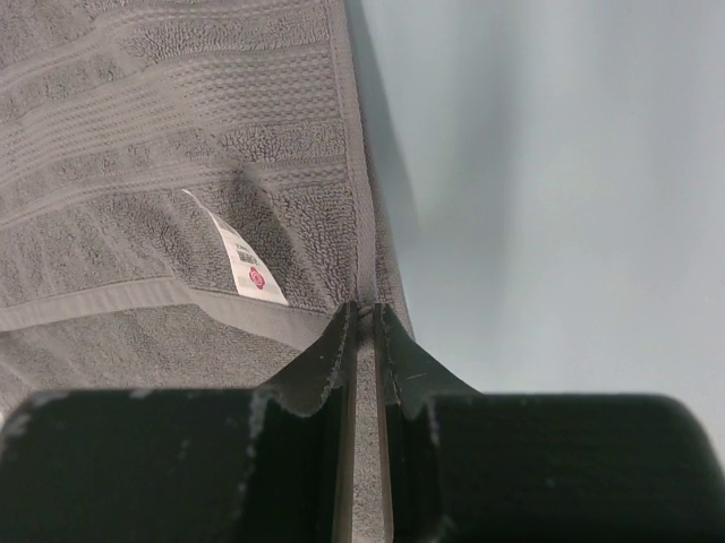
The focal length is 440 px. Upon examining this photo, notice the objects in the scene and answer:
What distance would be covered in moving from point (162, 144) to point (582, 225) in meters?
0.181

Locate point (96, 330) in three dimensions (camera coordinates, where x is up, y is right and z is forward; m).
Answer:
(-0.033, -0.160, 0.259)

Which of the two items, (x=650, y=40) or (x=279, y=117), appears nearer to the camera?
(x=650, y=40)

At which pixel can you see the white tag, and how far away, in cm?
[248,265], 20.1 cm

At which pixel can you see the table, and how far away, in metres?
(544,169), 0.152 metres

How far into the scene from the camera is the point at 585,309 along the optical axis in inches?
6.21

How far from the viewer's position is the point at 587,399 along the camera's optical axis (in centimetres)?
3.6

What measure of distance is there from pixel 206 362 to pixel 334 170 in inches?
4.98

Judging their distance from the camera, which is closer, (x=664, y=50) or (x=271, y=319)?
(x=664, y=50)

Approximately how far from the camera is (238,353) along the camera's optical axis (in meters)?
0.223

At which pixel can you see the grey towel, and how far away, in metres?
(169, 136), 0.199 metres

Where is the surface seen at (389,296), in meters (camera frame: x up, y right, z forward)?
(-0.009, 0.008, 0.177)

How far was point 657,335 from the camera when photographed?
0.151 meters

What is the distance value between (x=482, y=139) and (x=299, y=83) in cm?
7.2

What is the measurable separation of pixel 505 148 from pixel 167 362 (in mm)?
203

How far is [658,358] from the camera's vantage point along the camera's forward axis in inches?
6.04

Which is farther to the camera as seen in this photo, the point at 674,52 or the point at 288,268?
the point at 288,268

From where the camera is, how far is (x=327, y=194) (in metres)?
0.179

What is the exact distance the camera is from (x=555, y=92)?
5.71 inches

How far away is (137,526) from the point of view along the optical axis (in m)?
0.031
